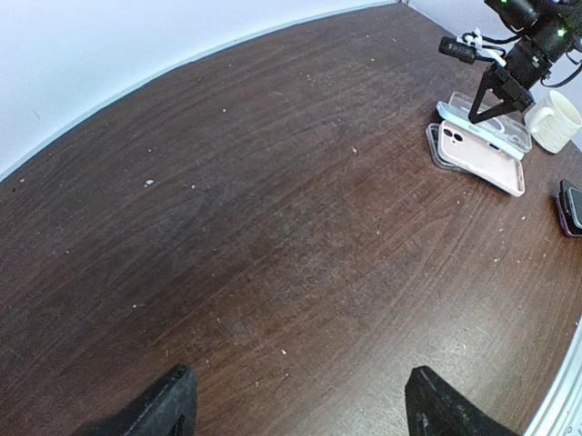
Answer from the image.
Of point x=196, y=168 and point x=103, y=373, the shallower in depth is point x=103, y=373.
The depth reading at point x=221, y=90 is 396 mm.
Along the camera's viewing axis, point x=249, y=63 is 429 mm out.
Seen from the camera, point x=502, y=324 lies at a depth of 298 mm.
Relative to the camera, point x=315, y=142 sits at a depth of 372 mm.
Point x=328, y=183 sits 348 mm from the camera.
